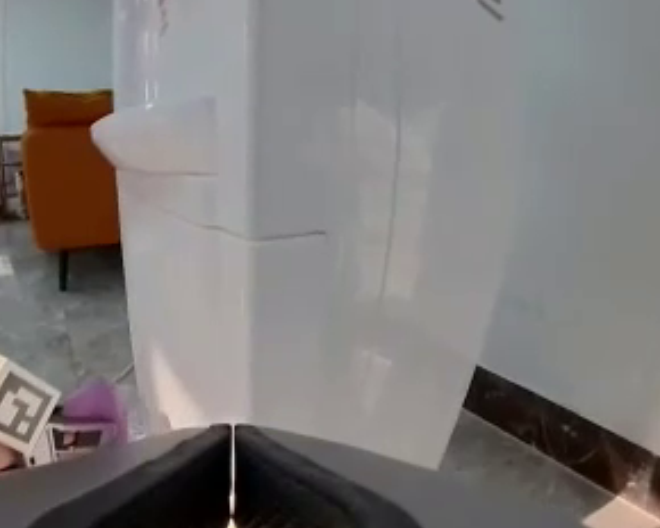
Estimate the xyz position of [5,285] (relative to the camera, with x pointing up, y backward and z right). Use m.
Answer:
(-0.087, -0.873, -1.142)

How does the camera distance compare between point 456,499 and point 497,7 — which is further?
point 497,7

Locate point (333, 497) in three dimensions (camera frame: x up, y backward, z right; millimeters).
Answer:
(-54, -72, 3)

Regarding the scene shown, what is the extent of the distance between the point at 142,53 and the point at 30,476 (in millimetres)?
348

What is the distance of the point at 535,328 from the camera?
0.55 metres

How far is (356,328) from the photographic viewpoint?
0.19 metres

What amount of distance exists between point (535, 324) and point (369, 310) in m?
0.48

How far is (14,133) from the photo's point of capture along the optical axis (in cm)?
195.8

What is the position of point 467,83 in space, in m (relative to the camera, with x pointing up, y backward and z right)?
(0.115, -0.210, 0.094)

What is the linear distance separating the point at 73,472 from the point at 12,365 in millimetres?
254

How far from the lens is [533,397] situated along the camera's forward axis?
0.56 metres

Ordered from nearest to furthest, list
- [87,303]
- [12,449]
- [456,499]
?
[456,499] < [12,449] < [87,303]

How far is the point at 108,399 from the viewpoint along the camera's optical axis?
337 millimetres

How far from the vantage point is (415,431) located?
0.950 ft

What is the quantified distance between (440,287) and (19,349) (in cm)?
89.1

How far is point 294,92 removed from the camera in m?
0.12

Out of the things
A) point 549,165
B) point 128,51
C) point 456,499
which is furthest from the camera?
point 549,165

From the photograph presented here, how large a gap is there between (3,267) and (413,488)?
5.555 ft

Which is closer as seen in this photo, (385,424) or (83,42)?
(385,424)

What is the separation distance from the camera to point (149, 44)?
251mm

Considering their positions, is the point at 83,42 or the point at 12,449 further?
the point at 83,42

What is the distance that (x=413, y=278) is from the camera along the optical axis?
216mm

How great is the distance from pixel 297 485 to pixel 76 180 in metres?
1.15
